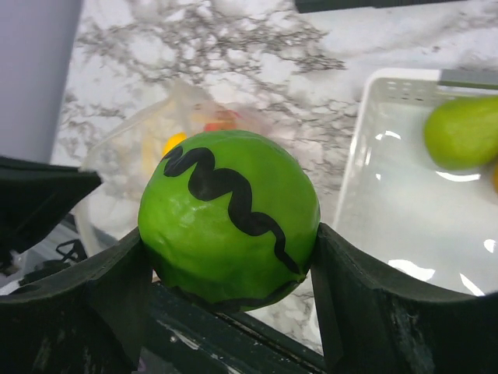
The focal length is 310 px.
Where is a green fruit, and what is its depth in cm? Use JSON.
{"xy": [229, 231], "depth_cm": 10.7}
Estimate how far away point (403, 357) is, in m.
0.063
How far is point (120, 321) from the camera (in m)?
0.096
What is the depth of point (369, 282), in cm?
7.6
